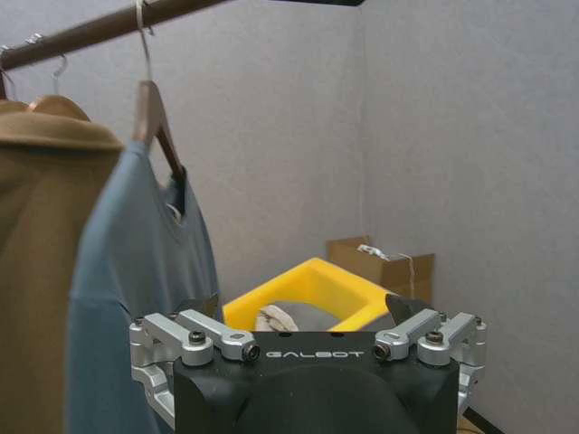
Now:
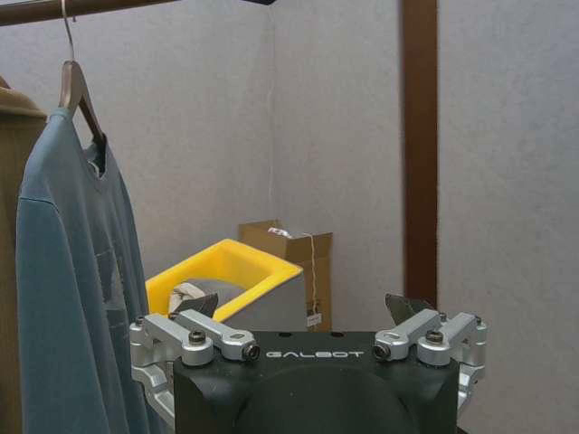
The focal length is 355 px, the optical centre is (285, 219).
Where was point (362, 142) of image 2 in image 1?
[474, 149]
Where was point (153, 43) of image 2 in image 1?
[240, 59]
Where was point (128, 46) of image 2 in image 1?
[217, 64]
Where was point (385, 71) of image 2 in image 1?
[507, 64]
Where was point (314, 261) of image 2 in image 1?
[413, 286]
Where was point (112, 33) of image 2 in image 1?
[202, 53]
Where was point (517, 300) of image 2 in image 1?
out of view
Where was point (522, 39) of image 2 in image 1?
out of view
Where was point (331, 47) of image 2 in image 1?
[433, 43]
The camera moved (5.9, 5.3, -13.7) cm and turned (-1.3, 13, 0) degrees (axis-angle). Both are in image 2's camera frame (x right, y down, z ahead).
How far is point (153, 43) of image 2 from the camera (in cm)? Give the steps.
Same point in image 1: (240, 59)
Lens distortion: small
With the camera's turn undone = (240, 59) rotated by (1.3, -13, 0) degrees = (153, 40)
Shift in y = 40 - 43 = -3 px, too small to triangulate
Depth by eye ~ 192.9 cm
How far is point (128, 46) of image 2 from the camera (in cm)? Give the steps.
Same point in image 1: (217, 64)
Lens distortion: small
With the camera's turn undone = (217, 64) rotated by (1.3, -13, 0) degrees = (127, 42)
Shift in y = 42 - 46 = -4 px, too small to triangulate
Depth by eye ~ 187.1 cm
